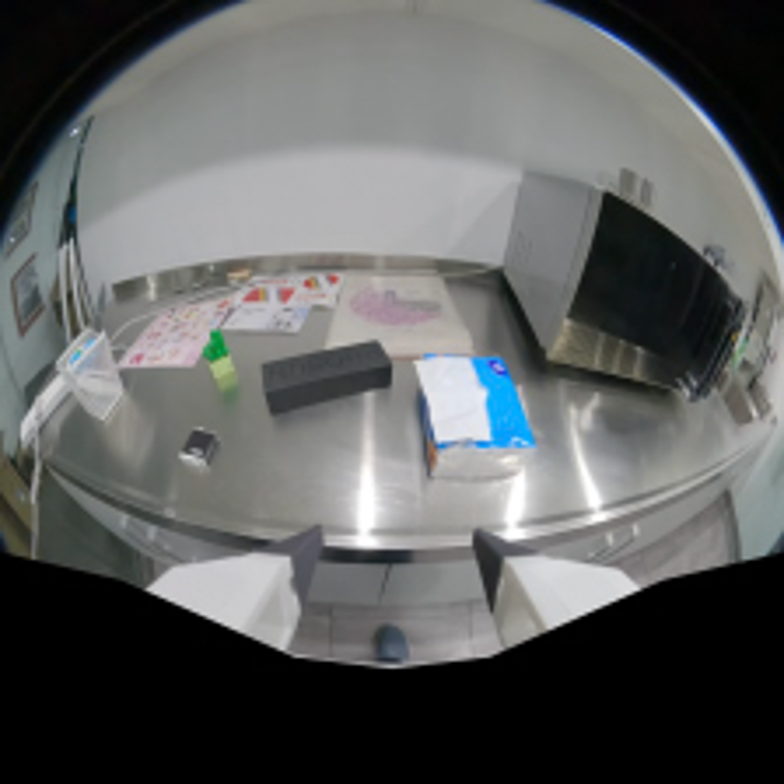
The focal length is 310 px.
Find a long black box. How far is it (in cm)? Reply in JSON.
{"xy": [327, 376], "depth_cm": 34.8}
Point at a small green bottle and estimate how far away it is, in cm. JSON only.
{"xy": [218, 358], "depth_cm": 37.3}
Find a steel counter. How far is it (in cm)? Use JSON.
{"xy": [351, 474], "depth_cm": 29.9}
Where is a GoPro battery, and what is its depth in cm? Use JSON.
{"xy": [197, 446], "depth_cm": 28.7}
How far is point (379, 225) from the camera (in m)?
0.609
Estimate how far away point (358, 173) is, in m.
0.518
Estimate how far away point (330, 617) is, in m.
0.789
